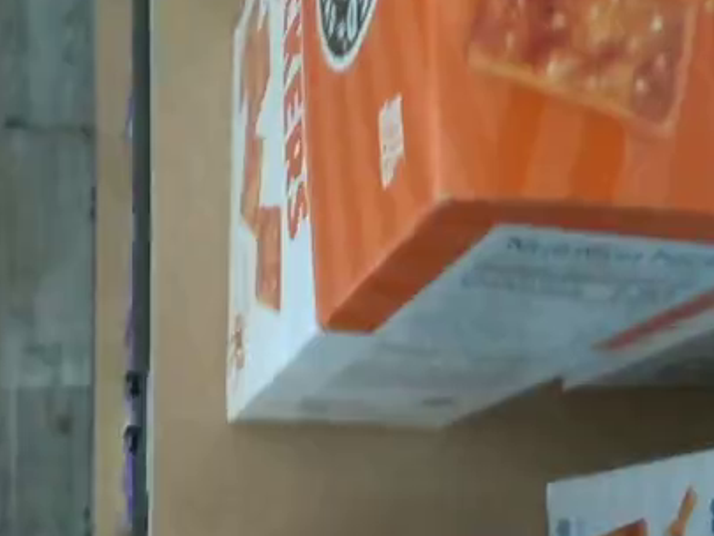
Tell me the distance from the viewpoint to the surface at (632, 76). Somewhere near 6.1 inches.
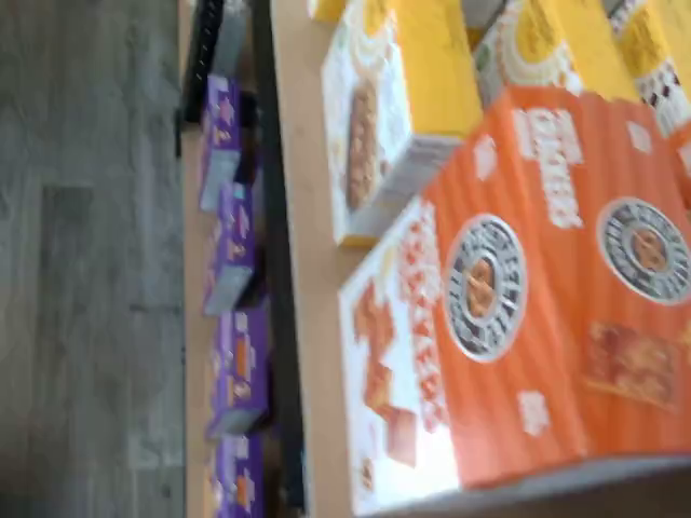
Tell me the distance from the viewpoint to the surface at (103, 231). Somewhere near 45.8 inches.
